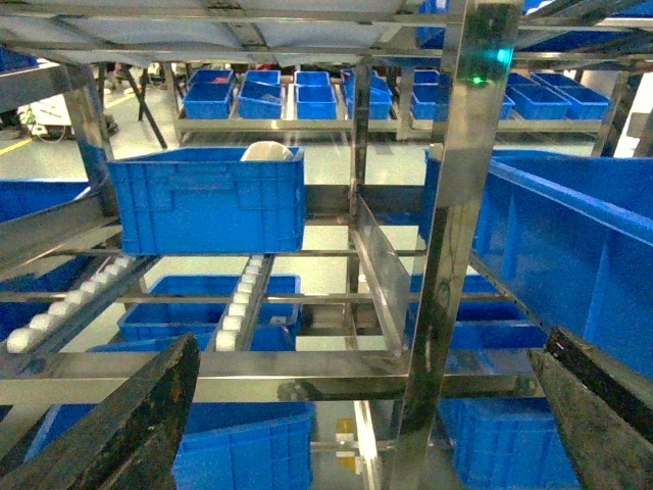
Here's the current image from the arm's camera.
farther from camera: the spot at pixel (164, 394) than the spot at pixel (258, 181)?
No

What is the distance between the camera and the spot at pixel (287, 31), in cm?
59.3 cm

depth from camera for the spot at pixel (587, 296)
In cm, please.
41.4 cm

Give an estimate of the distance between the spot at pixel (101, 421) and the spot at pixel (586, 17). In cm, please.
65.8 cm

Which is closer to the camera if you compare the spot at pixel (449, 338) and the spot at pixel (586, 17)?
The spot at pixel (449, 338)

